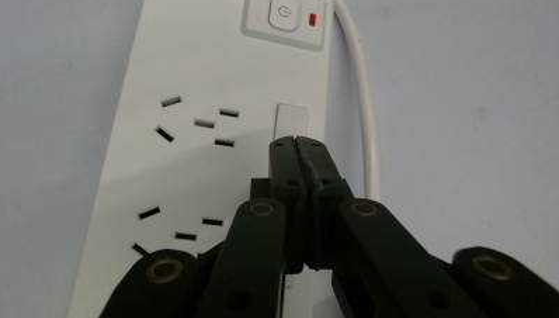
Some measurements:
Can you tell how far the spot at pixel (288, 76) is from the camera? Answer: That's 138 millimetres.
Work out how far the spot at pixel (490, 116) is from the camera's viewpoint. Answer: That's 193 millimetres.
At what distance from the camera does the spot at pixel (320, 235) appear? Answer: Looks like 79 millimetres.
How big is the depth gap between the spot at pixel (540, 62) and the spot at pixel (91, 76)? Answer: That's about 72 millimetres.
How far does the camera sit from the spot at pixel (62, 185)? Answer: Maybe 129 millimetres.
